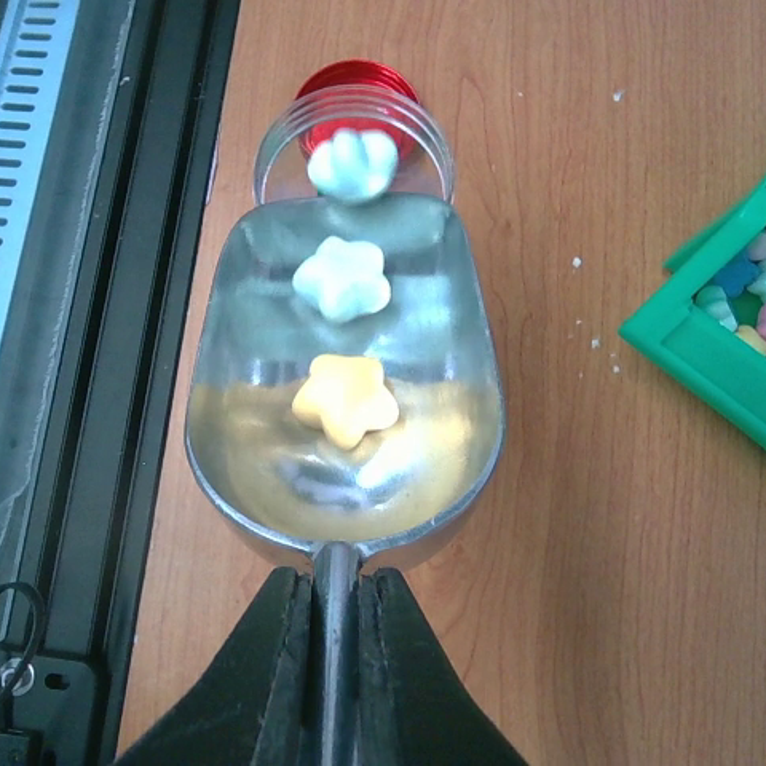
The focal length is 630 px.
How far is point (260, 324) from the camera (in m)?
0.14
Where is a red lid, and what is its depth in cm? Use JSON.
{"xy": [356, 71], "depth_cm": 31.8}
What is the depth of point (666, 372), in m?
0.27
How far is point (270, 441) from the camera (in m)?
0.12
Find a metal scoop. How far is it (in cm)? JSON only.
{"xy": [382, 503], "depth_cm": 11.7}
